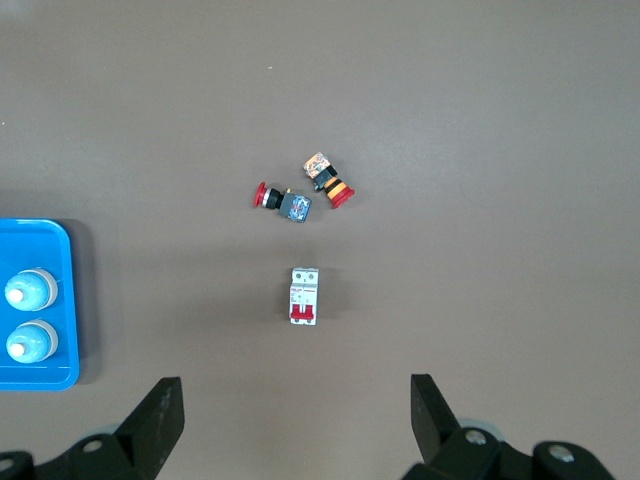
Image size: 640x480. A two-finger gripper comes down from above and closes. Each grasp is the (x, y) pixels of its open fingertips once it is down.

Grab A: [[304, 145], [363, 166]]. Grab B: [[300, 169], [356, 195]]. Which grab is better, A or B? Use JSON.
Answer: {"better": "B", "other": "slips"}

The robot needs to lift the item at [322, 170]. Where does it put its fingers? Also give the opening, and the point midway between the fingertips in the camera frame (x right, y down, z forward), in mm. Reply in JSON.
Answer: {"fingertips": [[313, 193], [342, 167]], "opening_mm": 56, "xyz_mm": [8, -87, 557]}

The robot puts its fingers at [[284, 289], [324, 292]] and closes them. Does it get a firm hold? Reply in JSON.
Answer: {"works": true}

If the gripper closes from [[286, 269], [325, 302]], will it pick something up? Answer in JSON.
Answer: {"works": true}

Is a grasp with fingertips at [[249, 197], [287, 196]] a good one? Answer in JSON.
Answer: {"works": false, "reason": "finger_hits_object"}

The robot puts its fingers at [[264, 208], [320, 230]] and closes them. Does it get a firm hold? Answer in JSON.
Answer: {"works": false, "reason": "finger_hits_object"}

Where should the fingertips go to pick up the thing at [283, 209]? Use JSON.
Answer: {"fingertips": [[278, 218], [291, 182]]}

